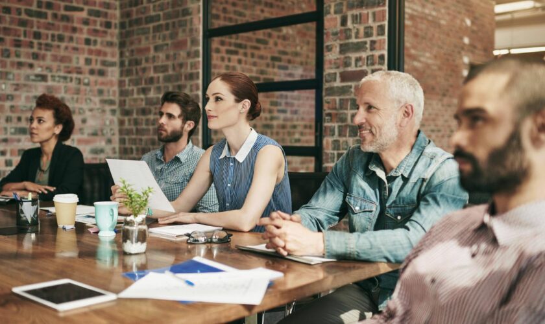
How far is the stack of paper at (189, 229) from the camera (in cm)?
209.4
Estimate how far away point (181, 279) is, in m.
1.400
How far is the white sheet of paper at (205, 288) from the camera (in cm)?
133.7
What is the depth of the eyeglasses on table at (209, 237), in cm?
191.6
